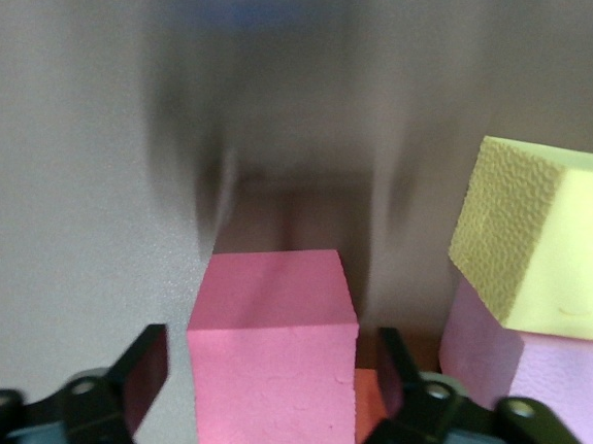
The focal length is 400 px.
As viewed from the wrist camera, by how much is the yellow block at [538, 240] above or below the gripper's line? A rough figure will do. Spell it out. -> Up: fifty-two millimetres
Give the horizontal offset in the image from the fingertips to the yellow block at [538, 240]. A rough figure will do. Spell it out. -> Right: eighty-nine millimetres
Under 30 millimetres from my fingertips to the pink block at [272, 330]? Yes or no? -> No
